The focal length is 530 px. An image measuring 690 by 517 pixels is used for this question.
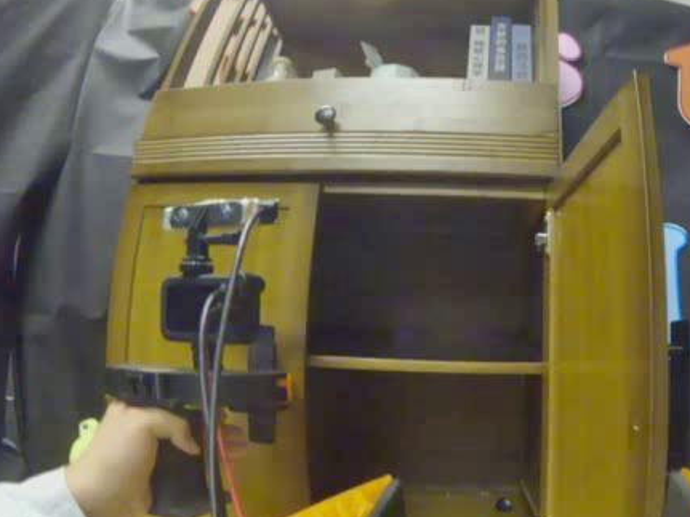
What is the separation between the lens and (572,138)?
94.1 cm

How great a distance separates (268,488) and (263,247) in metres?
0.310

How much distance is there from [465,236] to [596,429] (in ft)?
1.667

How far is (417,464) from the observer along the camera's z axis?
0.797 metres

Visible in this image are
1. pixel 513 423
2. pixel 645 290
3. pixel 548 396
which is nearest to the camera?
pixel 645 290

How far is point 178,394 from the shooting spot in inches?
13.22

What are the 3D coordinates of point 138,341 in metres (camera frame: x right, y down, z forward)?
(-0.264, 0.109, 0.596)

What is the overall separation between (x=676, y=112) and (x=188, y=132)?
948mm

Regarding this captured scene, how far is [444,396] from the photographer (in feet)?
2.641

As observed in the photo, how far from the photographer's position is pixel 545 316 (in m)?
0.522

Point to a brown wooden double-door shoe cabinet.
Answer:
(353, 322)

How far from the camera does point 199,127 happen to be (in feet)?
2.098

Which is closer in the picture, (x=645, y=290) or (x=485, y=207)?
(x=645, y=290)

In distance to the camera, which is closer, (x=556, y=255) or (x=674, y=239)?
(x=556, y=255)

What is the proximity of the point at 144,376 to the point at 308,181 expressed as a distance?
13.61 inches

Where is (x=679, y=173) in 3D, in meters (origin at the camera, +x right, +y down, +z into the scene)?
(0.654, -0.204, 0.850)

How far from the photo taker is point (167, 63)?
1041 millimetres

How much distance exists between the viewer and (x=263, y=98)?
63.4 centimetres
